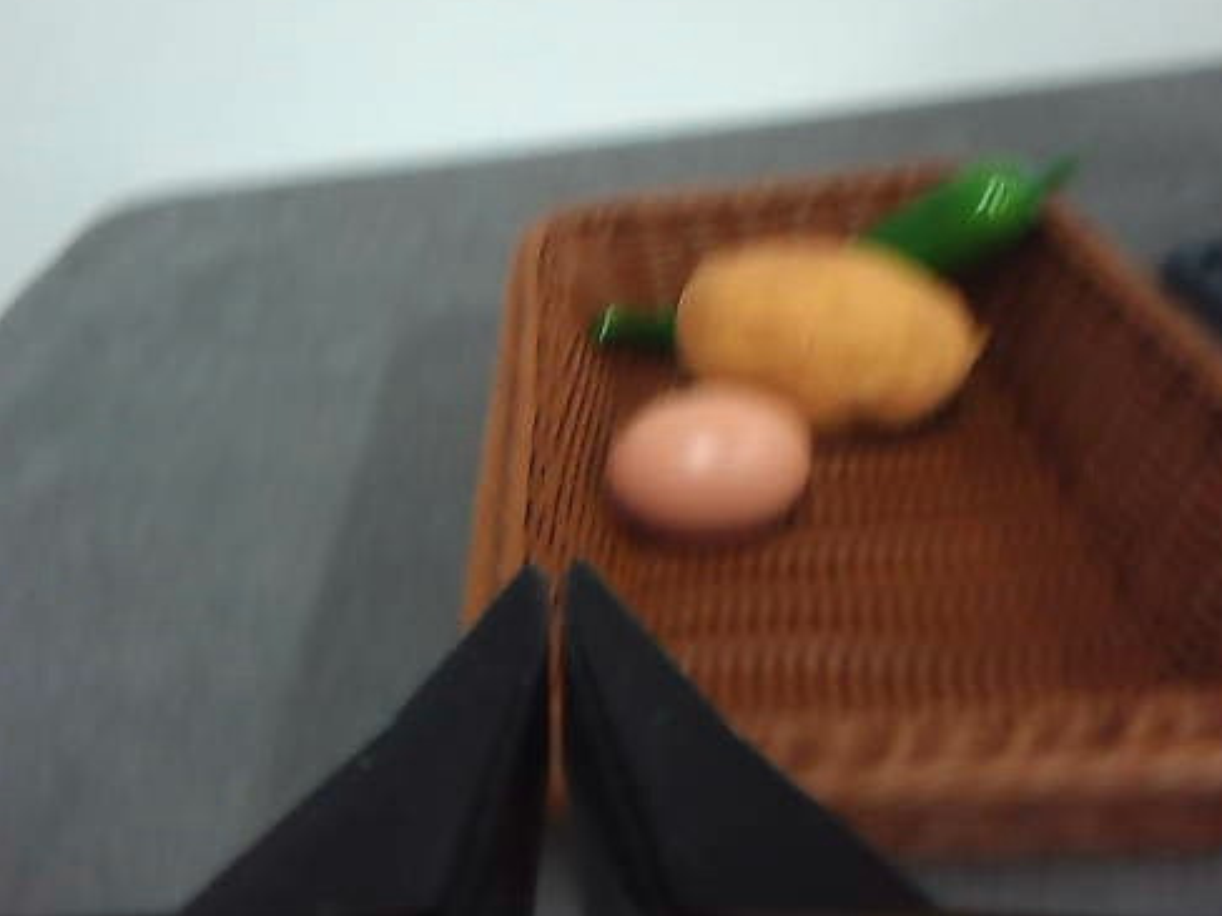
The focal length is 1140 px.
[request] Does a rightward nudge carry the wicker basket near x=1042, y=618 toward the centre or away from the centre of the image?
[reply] Away from the centre.
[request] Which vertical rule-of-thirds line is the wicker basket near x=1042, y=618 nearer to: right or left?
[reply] Right.
